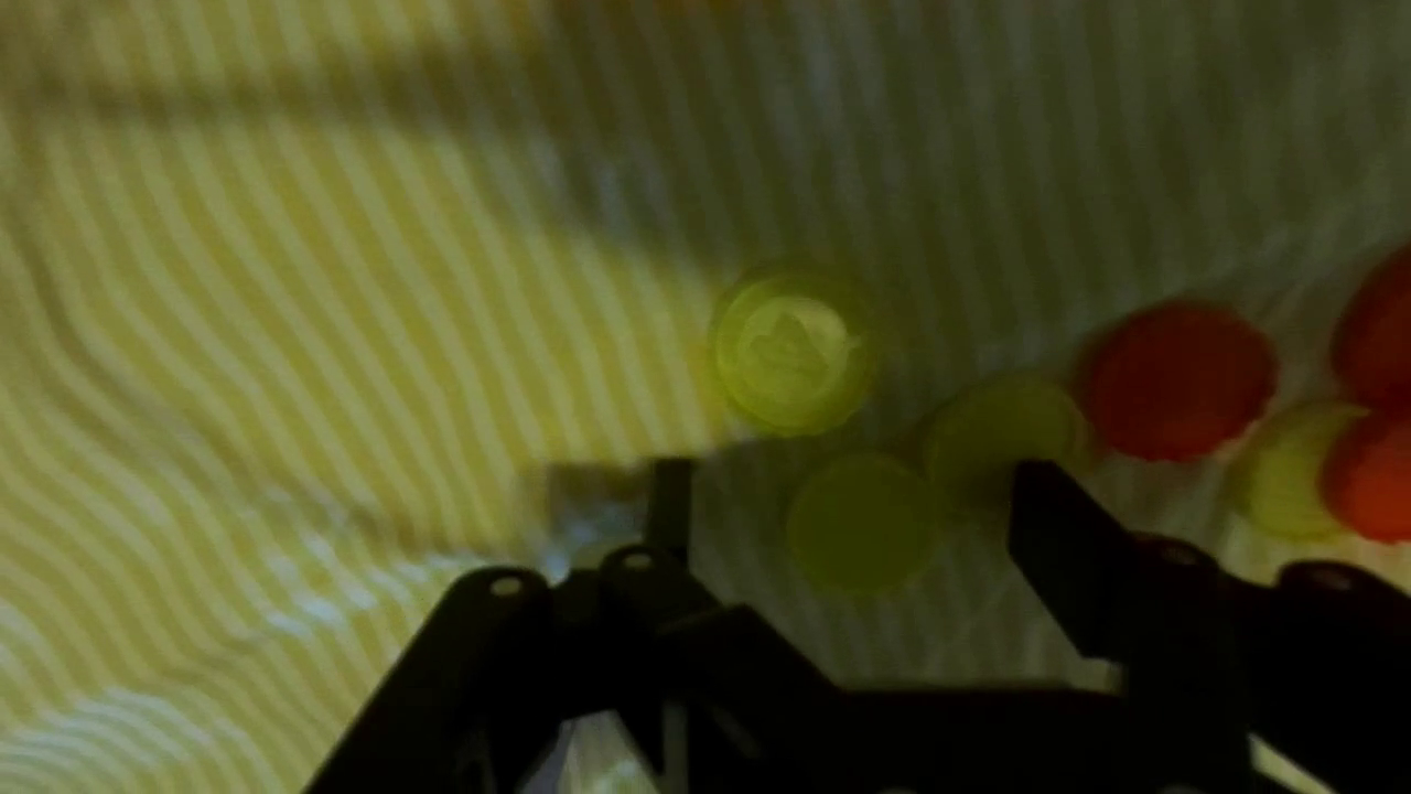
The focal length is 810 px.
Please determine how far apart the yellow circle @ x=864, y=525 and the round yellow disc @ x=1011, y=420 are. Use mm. About 35 millimetres
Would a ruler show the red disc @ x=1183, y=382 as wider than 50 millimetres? No
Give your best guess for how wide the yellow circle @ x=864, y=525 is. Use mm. About 30 millimetres
